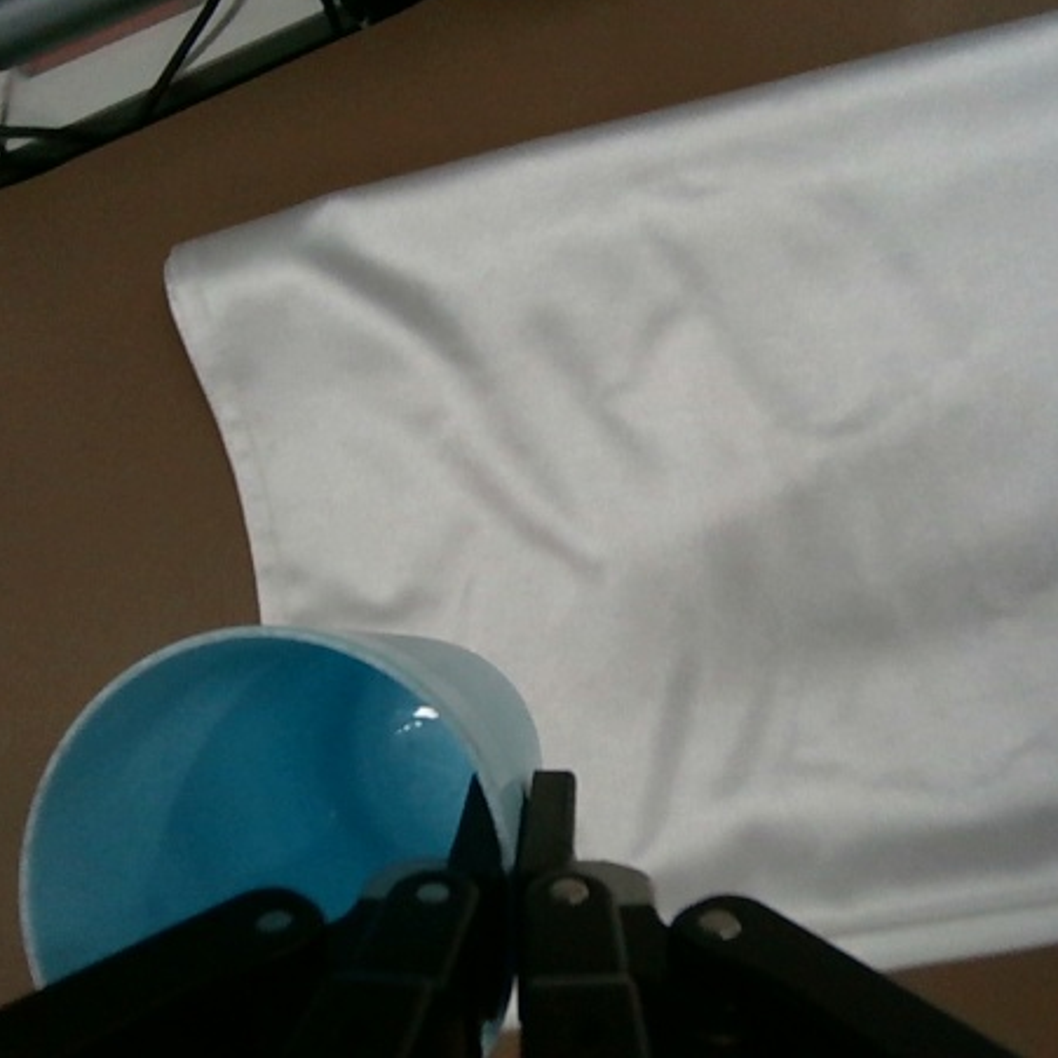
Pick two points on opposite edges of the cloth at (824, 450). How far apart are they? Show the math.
Physical size ~ 35.0 cm
Endpoints: (739, 95), (945, 957)
Apparent size = sqrt((945 - 739)**2 + (957 - 95)**2) = 886 px
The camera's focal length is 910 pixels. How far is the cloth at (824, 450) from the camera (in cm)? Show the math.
Depth = focal length * physical size / apparent size = 910 * 35.0 / 886 = 35.9 cm
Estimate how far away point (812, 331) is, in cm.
36.5
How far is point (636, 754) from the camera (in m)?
0.36
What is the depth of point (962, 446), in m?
0.36
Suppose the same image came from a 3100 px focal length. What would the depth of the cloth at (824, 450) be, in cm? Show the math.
Depth = focal length * physical size / apparent size = 3100 * 35.0 / 886 = 122.5 cm
